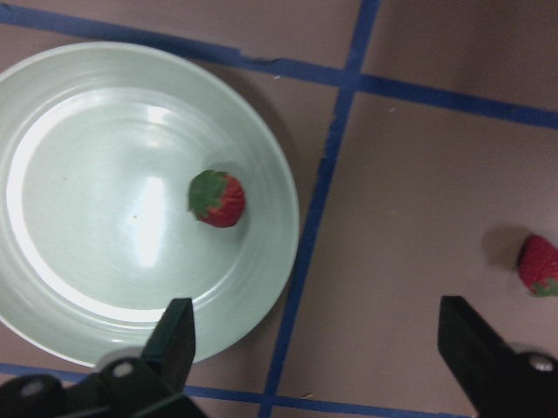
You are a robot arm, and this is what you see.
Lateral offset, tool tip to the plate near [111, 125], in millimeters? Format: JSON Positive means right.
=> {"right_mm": -111}
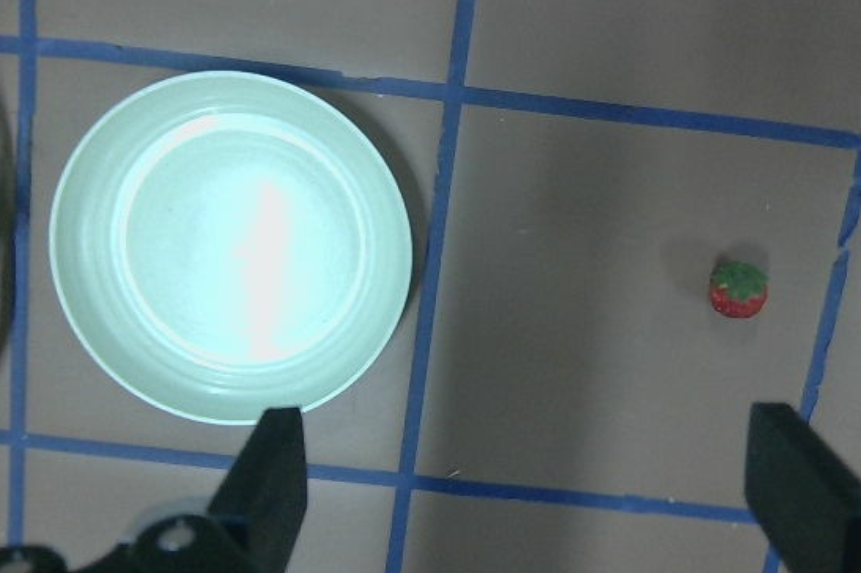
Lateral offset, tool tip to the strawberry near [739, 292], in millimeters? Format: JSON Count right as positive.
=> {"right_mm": 131}
